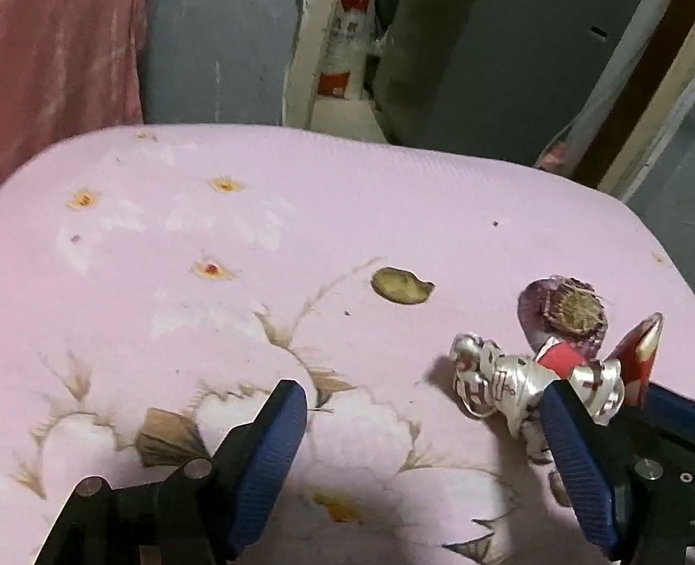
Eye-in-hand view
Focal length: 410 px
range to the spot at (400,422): 13cm
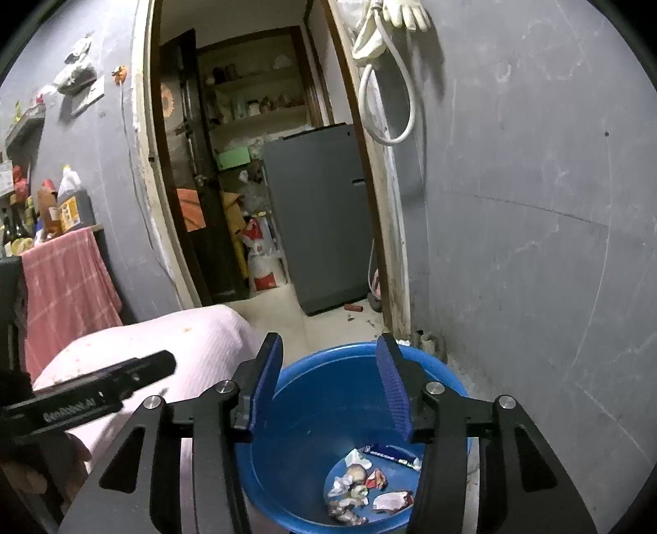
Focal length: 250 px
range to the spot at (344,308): 128cm
